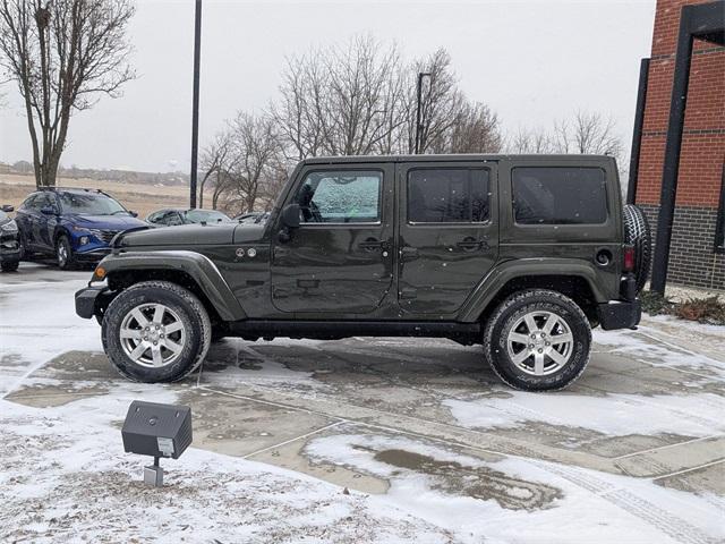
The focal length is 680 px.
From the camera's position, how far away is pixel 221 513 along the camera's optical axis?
3.04 meters

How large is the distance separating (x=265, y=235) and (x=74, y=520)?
2.91 m

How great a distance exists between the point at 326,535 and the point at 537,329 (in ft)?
9.71

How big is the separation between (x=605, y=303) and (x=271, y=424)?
9.13ft

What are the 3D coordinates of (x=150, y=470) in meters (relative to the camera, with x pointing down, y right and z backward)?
(0.96, -1.03, -3.28)

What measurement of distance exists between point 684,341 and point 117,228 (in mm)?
10814

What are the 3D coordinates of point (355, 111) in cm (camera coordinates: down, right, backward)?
(-635, -29, -2689)

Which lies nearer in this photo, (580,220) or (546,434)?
(546,434)

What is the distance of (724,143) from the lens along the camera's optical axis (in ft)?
36.2

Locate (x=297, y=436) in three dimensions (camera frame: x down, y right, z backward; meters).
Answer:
(1.02, -0.40, -4.21)

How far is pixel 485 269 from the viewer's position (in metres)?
5.37

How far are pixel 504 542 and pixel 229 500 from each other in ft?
4.16

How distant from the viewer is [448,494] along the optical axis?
3.37m

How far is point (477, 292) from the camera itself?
5.36 meters

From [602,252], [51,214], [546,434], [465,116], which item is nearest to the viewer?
[546,434]

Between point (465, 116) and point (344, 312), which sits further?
point (465, 116)

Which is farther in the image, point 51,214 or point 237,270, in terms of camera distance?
point 51,214

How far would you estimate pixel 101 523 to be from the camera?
2918mm

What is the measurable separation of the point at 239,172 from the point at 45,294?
28.7 meters

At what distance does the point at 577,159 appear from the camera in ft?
17.6

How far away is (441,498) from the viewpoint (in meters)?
3.32

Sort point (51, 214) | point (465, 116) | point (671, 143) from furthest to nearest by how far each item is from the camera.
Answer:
point (465, 116), point (51, 214), point (671, 143)

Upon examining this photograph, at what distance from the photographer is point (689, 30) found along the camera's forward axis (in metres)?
9.18
